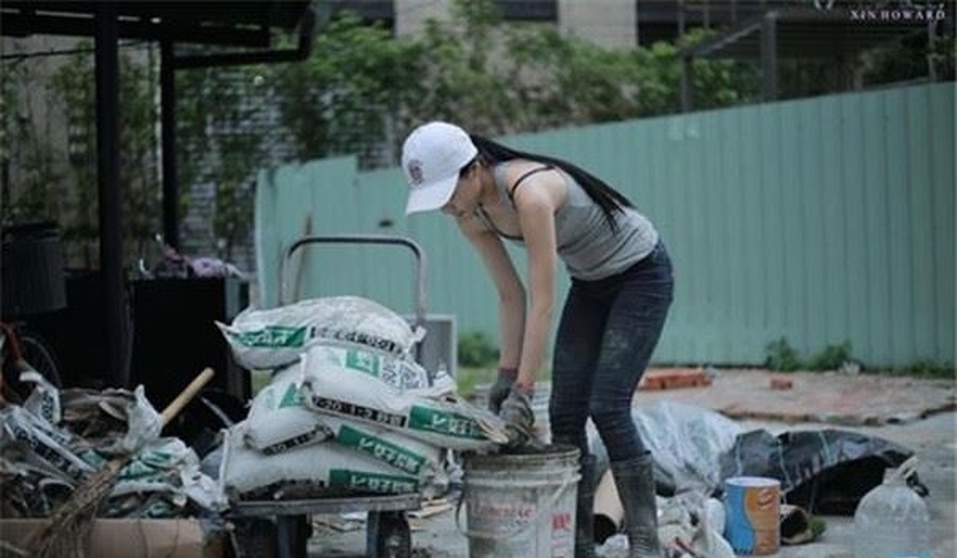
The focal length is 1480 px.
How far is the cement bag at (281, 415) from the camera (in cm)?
466.4
